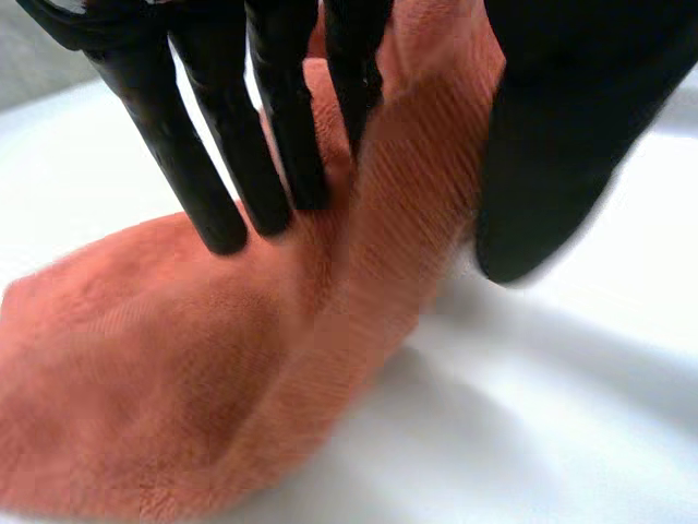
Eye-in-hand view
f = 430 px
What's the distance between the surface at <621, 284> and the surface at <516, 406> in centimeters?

9 cm

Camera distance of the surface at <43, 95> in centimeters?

67 cm

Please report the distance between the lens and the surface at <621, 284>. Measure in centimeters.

22 cm

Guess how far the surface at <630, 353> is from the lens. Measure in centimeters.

19 cm

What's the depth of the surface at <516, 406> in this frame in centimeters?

19 cm

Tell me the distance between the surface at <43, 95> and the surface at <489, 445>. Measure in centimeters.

81 cm

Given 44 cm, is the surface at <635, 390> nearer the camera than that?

yes

